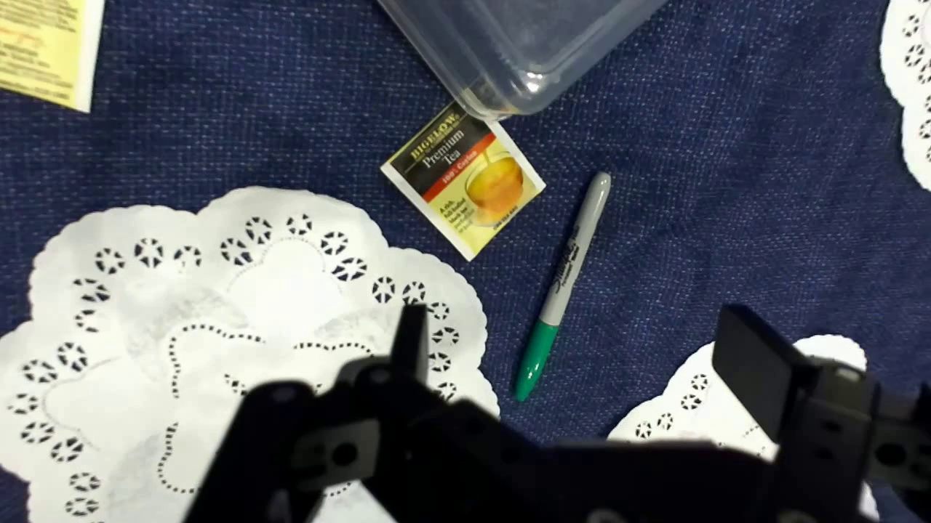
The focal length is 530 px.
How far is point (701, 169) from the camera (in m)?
0.283
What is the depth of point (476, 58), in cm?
19.1
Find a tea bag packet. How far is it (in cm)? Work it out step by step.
Position in the image: (465, 181)
Edges: (422, 130), (509, 220)
Span in the image = √((509 − 422)² + (220 − 130)²) = 125 px
Real span ≈ 6.1 cm
Depth = focal length × real span ÷ span in the image = 530 × 6.1 ÷ 125 = 25.9 cm
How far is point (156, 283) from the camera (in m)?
0.239
